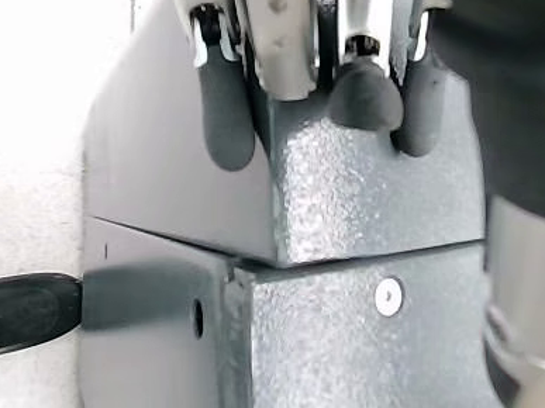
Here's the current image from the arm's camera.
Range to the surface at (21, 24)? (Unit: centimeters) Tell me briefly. Its depth is about 52.2 centimetres.
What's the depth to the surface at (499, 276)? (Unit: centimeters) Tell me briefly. Approximately 6.6 centimetres.
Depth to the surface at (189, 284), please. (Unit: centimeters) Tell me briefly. That's 16.1 centimetres.
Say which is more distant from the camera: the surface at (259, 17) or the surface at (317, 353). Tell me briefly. The surface at (317, 353) is more distant.
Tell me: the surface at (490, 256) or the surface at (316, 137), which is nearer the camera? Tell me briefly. The surface at (490, 256) is closest.
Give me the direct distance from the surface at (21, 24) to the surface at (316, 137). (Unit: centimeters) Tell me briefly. Close to 52.8 centimetres.
